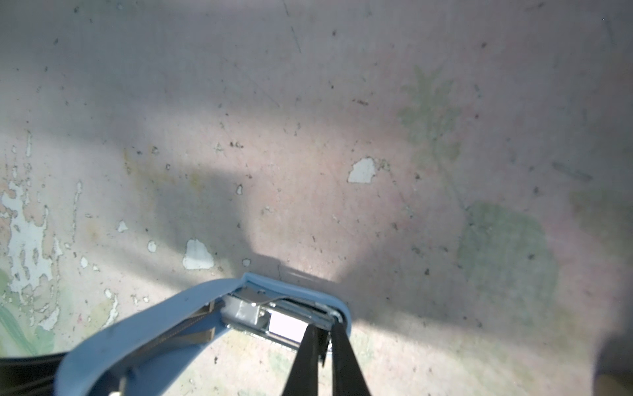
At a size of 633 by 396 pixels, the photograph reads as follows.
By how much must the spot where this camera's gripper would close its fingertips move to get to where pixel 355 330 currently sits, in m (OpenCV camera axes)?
(0.018, 0.006, 0.015)

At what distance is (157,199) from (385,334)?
138 millimetres

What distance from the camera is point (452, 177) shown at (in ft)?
0.284

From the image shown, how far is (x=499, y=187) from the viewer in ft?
0.274

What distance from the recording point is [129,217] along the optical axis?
0.132m

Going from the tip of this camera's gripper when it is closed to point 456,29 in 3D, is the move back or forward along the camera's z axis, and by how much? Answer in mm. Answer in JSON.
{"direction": "back", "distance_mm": 17}

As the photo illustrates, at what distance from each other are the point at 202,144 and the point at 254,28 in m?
0.055

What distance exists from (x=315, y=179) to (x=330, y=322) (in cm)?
6.1

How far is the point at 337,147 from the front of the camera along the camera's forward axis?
0.095 m

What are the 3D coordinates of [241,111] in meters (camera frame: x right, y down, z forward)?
(-0.037, -0.041, 0.103)

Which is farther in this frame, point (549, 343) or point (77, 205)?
point (77, 205)

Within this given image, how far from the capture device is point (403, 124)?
0.287 feet

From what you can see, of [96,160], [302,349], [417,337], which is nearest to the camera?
[302,349]

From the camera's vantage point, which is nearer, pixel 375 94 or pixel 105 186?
pixel 375 94

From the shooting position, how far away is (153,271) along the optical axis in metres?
0.136

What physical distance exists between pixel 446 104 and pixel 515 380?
112mm

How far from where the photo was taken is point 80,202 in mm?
140

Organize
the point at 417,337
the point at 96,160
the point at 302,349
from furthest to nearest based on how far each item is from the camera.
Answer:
1. the point at 96,160
2. the point at 417,337
3. the point at 302,349

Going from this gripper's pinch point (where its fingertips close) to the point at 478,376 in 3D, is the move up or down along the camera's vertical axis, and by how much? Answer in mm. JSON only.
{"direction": "down", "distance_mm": 19}

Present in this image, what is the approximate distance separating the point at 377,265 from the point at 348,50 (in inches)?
3.31

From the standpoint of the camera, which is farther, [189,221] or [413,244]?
[189,221]

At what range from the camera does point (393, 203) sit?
0.308ft

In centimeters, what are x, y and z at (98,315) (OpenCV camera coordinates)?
(-15.8, 7.1, 15.7)

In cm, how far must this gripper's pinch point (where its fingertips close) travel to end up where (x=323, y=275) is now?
2.4

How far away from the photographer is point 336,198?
0.099 m

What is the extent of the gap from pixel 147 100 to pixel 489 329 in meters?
0.189

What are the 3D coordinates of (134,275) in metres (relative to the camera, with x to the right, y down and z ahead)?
(-0.118, 0.040, 0.140)
